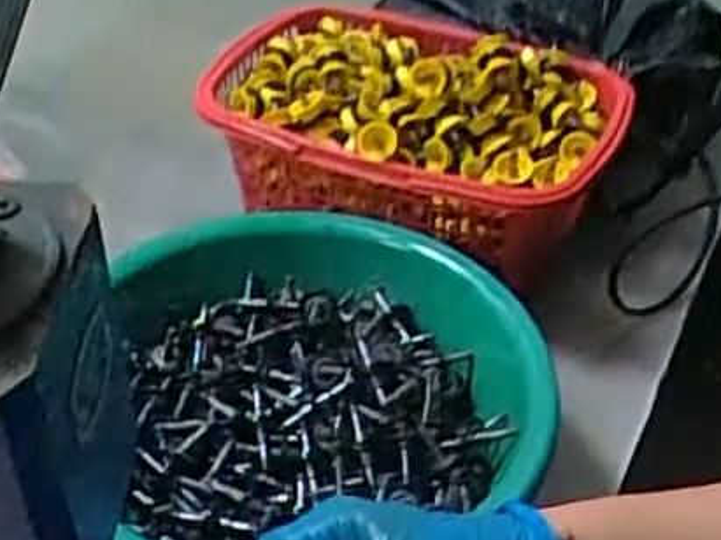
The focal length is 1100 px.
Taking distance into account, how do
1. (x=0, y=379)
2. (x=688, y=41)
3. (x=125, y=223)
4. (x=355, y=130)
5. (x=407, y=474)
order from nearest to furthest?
1. (x=0, y=379)
2. (x=407, y=474)
3. (x=355, y=130)
4. (x=688, y=41)
5. (x=125, y=223)

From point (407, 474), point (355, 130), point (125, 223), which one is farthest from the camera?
point (125, 223)

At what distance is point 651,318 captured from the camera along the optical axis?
0.744 meters

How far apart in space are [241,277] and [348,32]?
20.6 cm

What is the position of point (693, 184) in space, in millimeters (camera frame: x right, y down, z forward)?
(243, -62, 805)

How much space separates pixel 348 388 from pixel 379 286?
89 millimetres

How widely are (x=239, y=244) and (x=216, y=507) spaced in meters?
0.161

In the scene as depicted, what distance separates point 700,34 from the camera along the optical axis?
814mm

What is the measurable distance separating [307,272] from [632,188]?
0.263 meters

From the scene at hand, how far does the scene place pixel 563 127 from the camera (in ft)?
2.374

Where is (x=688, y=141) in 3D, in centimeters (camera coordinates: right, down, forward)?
(23.7, -9.3, 79.6)

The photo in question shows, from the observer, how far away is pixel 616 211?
777 millimetres

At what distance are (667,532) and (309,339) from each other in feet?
0.906

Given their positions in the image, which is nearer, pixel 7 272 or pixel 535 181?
pixel 7 272

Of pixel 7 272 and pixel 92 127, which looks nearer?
pixel 7 272

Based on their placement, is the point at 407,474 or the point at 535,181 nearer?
the point at 407,474

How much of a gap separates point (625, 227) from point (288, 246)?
0.267 metres

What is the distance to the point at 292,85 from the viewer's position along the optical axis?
72.9 centimetres

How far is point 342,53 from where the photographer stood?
0.733 meters

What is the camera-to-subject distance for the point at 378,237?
0.641 metres

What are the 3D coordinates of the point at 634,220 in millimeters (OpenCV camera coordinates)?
(195, -36, 787)

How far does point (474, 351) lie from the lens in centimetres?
60.4

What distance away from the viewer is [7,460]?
20.3 centimetres
